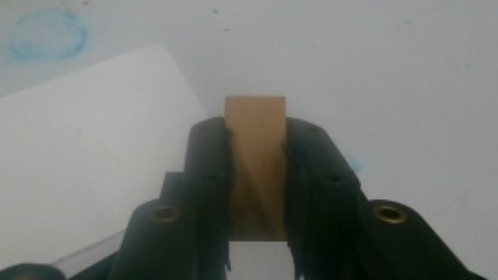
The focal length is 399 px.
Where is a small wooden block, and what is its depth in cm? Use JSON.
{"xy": [255, 163], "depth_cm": 10.2}
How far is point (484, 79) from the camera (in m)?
0.28
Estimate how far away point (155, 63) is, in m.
0.25
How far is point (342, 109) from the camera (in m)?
0.25
